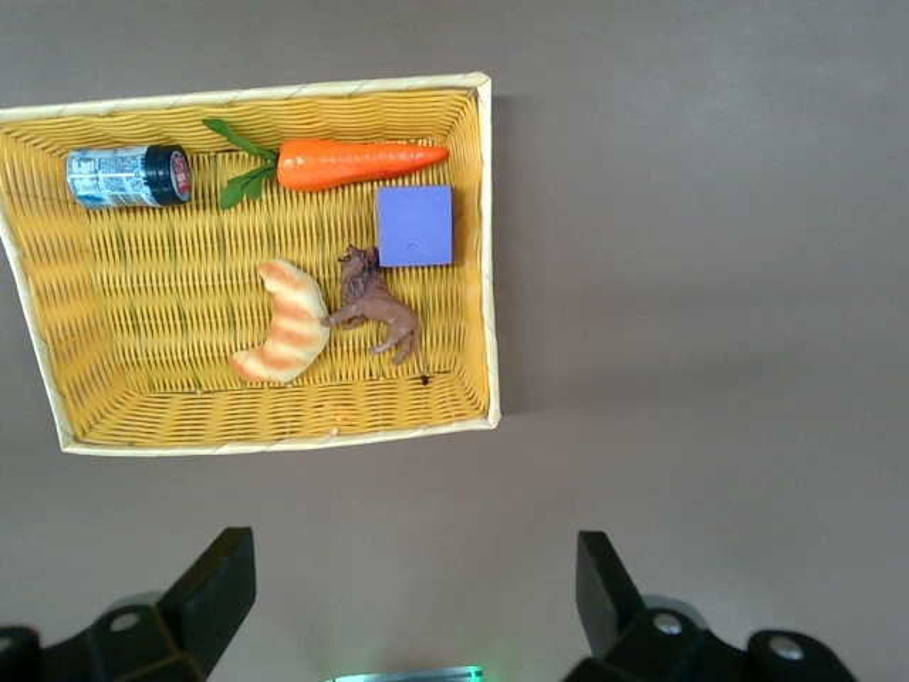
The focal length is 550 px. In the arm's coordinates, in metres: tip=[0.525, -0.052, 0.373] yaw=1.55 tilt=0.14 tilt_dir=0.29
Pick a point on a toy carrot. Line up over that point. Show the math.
Toy carrot: pixel (304, 164)
Going straight down, the gripper lands at: (426, 311)
Error right in the picture ≈ -0.096 m
Error up in the picture ≈ 0.131 m
Picture right, in the arm's axes = (cos(yaw), sin(yaw)) = (cos(1.55), sin(1.55)) = (0.021, 1.000)
Picture up, in the arm's axes = (-sin(yaw), cos(yaw)) = (-1.000, 0.021)
Move = error right * picture right + error up * picture up = -0.096 * (0.021, 1.000) + 0.131 * (-1.000, 0.021) = (-0.133, -0.093) m
Goal = tip + move = (0.525, -0.052) + (-0.133, -0.093) = (0.392, -0.145) m
Distance to move = sqrt((-0.133)^2 + (-0.093)^2) = 0.162 m
Lined up before moving (within 0.02 m)? 0.162 >= 0.02, so no
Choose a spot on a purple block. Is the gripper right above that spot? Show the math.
Purple block: pixel (415, 213)
Going straight down, the gripper lands at: (426, 311)
Error right in the picture ≈ -0.006 m
Error up in the picture ≈ 0.091 m
Picture right, in the arm's axes = (cos(yaw), sin(yaw)) = (cos(1.55), sin(1.55)) = (0.021, 1.000)
Picture up, in the arm's axes = (-sin(yaw), cos(yaw)) = (-1.000, 0.021)
Move = error right * picture right + error up * picture up = -0.006 * (0.021, 1.000) + 0.091 * (-1.000, 0.021) = (-0.091, -0.004) m
Goal = tip + move = (0.525, -0.052) + (-0.091, -0.004) = (0.434, -0.056) m
Distance to move = sqrt((-0.091)^2 + (-0.004)^2) = 0.091 m
Lined up (within 0.02 m)? 0.091 >= 0.02, so no
